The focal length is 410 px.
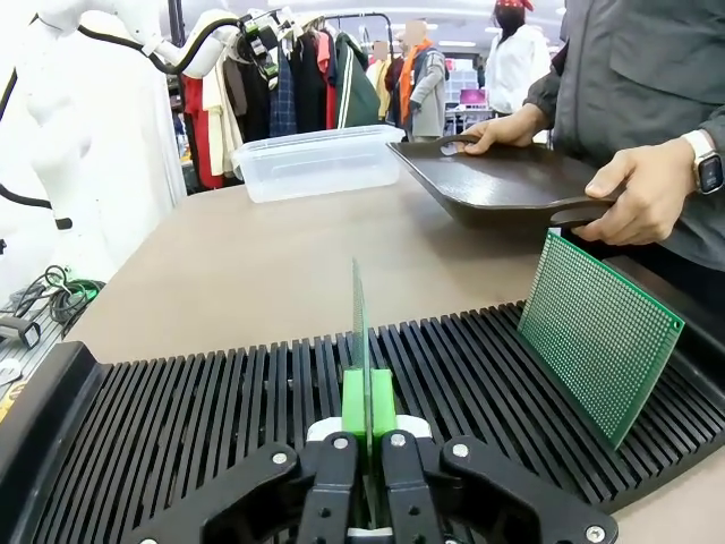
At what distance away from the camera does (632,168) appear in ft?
1.00

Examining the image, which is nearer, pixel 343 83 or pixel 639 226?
pixel 639 226

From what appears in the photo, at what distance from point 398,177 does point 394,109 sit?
2.88 m

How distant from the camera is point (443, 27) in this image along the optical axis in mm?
6601

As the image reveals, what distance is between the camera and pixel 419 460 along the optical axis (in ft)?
0.34

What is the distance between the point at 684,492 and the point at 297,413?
222mm

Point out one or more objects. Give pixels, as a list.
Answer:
- PCB (358,328)

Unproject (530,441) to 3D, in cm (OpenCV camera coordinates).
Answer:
(8.5, 8.2, 18.5)

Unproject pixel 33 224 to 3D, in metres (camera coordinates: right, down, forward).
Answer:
(-1.231, -0.209, 1.159)

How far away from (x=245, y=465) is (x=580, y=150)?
2.064ft

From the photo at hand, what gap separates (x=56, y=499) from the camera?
152 mm

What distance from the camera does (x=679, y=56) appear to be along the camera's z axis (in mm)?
307

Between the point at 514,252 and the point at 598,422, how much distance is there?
287mm

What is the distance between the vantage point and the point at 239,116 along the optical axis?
1.81 meters

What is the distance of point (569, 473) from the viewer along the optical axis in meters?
0.16

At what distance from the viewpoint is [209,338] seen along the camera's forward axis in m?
0.34

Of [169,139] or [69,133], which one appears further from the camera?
[169,139]

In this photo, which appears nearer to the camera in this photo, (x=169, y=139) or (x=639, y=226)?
(x=639, y=226)
